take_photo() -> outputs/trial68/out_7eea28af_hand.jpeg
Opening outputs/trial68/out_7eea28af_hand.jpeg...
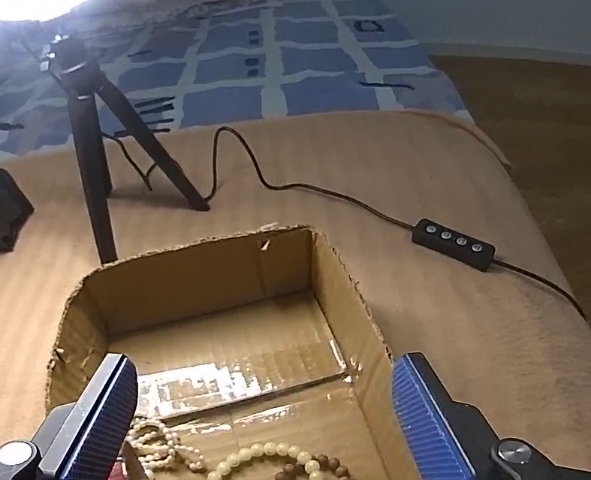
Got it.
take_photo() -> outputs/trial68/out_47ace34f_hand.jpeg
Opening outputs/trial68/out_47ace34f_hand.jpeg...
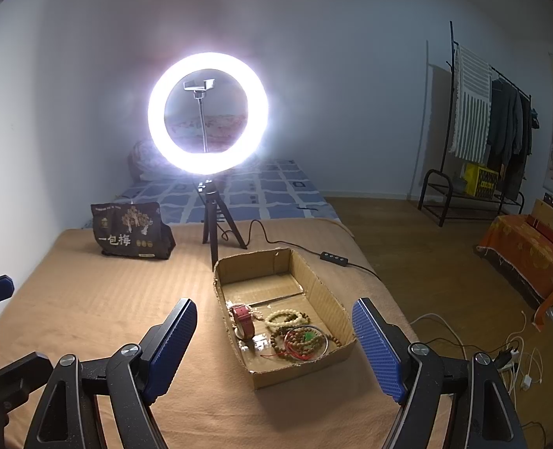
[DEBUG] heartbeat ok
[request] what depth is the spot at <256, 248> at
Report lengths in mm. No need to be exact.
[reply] 618 millimeters
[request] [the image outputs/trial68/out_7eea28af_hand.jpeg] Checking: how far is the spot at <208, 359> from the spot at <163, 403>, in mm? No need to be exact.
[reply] 42 millimeters
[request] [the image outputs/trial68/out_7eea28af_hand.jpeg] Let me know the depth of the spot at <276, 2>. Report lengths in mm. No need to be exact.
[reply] 1037 millimeters
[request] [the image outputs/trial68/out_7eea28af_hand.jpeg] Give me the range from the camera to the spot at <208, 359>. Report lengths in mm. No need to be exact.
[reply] 292 millimeters
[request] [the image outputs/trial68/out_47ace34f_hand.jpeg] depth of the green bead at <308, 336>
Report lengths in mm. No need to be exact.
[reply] 351 millimeters
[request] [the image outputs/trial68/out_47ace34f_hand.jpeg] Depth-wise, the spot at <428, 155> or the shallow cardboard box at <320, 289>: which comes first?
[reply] the shallow cardboard box at <320, 289>
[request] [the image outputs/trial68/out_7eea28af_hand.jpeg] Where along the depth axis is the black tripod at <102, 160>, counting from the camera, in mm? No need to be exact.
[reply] 344 millimeters
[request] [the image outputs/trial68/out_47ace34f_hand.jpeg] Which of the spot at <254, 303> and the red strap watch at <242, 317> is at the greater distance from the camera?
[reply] the spot at <254, 303>
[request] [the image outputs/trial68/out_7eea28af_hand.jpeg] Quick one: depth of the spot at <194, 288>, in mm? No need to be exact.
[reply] 307 millimeters
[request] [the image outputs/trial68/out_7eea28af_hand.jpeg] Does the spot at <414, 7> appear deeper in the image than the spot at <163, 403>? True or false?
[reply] true
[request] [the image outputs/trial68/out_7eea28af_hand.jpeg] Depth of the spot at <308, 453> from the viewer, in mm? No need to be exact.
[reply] 240 millimeters
